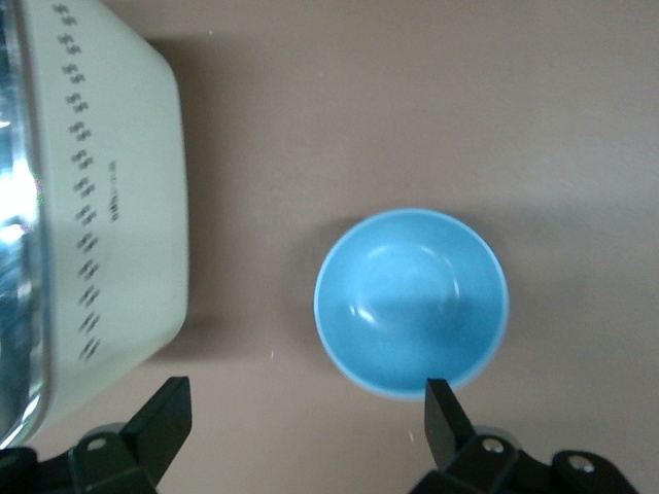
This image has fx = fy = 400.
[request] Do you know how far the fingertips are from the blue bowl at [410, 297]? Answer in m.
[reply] 0.169 m.
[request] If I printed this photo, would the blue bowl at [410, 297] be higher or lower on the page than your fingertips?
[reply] Higher.
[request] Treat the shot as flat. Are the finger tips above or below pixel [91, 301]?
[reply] Below.
